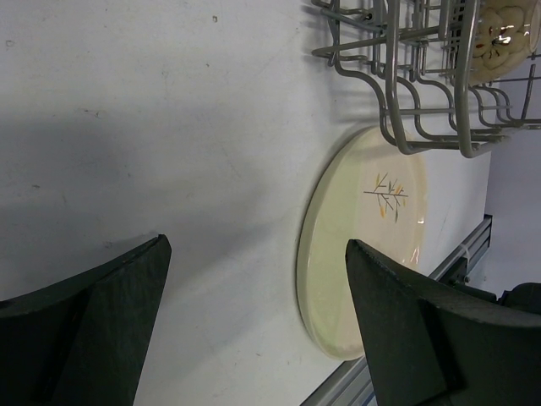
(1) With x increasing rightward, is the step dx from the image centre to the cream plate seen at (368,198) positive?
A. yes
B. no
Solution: A
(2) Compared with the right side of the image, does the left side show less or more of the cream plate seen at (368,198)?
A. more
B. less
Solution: B
